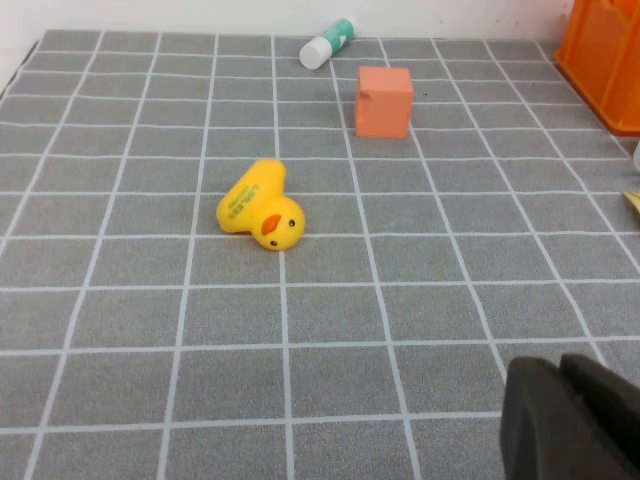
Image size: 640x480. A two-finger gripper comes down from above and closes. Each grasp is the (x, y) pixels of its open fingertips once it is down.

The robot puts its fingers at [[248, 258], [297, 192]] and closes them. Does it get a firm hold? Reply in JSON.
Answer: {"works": true}

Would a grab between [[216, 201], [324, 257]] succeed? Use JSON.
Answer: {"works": true}

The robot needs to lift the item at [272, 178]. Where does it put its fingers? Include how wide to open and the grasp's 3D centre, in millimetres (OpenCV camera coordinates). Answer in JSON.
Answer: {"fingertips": [[198, 226], [322, 225]], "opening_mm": 68, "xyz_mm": [-31, -13, 333]}

